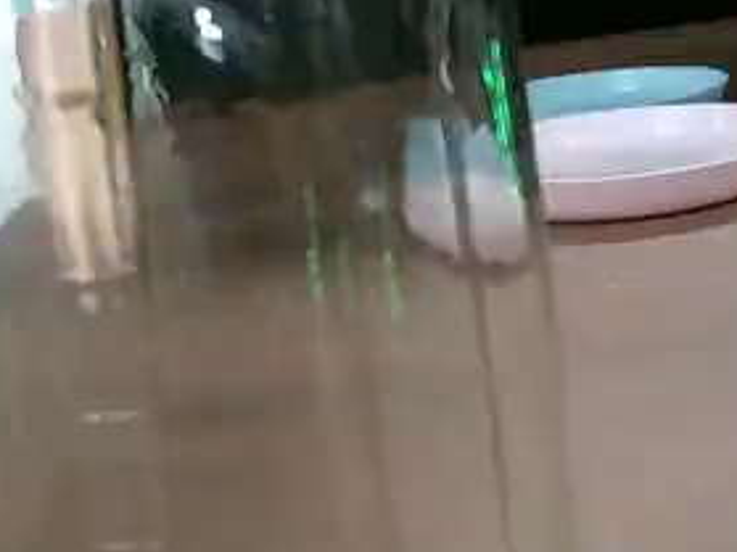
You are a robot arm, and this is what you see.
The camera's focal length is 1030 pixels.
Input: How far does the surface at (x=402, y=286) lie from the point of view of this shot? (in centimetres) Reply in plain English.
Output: The camera is separated from the surface at (x=402, y=286) by 11.7 centimetres.
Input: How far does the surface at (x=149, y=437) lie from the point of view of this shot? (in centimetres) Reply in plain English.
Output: The camera is separated from the surface at (x=149, y=437) by 10.9 centimetres.
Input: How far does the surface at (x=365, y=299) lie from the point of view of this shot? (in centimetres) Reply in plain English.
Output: The camera is separated from the surface at (x=365, y=299) by 11.5 centimetres.
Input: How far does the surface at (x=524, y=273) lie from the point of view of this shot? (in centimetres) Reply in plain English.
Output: The camera is separated from the surface at (x=524, y=273) by 12.8 centimetres.
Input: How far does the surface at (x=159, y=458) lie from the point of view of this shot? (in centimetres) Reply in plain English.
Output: The camera is separated from the surface at (x=159, y=458) by 11.0 centimetres.
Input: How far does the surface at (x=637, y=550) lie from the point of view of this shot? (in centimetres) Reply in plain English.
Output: The camera is separated from the surface at (x=637, y=550) by 21.7 centimetres.
